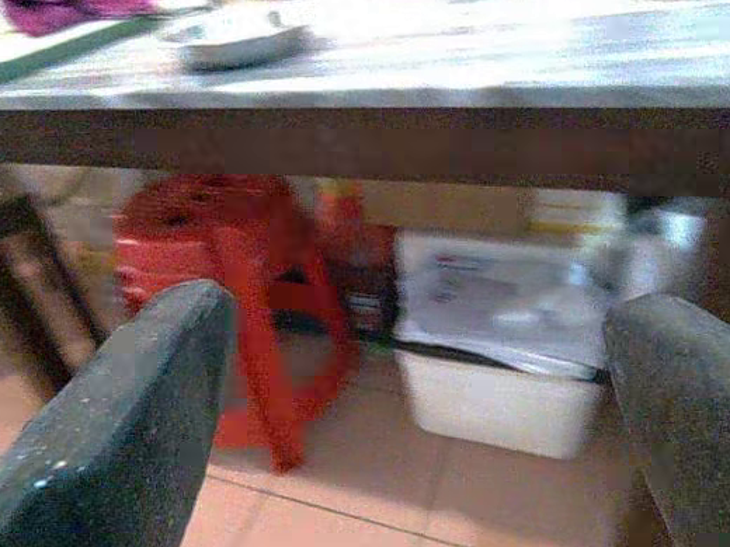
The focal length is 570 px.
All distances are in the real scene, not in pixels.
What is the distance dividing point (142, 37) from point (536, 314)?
2.298 feet

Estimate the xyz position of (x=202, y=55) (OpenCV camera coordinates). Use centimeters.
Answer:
(-15.3, -20.7, 53.6)

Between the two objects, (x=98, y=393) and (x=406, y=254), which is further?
(x=406, y=254)

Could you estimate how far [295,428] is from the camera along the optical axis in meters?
0.962

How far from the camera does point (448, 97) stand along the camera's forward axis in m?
0.425

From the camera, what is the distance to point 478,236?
1016mm

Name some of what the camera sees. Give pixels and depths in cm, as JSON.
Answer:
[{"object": "white lidded bin", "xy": [499, 355], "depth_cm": 84.6}]

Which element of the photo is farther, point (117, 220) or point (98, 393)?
point (117, 220)

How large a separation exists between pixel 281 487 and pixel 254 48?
736mm

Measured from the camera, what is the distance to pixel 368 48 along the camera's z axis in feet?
1.846

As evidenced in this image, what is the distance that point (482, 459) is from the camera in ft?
3.191

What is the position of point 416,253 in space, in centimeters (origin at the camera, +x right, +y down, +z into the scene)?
(9.5, -3.8, 105.7)

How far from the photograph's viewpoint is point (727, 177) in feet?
1.317

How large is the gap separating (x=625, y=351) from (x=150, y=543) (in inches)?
3.02

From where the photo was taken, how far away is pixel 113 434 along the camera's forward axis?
0.060 m

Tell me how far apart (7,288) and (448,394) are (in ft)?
2.435

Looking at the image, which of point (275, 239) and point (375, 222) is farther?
point (375, 222)

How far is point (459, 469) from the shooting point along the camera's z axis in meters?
0.962
